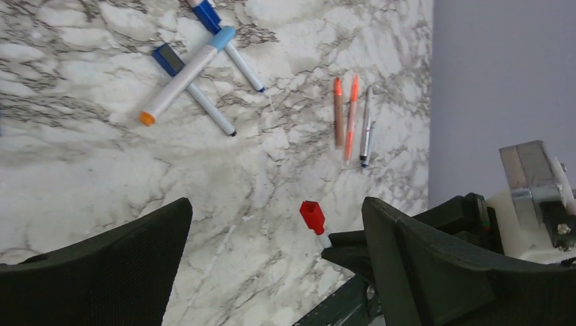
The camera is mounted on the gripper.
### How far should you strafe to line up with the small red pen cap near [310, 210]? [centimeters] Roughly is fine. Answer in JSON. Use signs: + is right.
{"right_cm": 2}

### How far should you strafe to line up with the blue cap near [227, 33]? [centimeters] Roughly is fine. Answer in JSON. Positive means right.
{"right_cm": -5}

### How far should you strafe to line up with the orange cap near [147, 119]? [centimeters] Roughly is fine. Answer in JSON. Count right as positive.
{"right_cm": -10}

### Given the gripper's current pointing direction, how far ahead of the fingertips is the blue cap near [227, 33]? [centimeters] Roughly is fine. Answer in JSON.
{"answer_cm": 19}

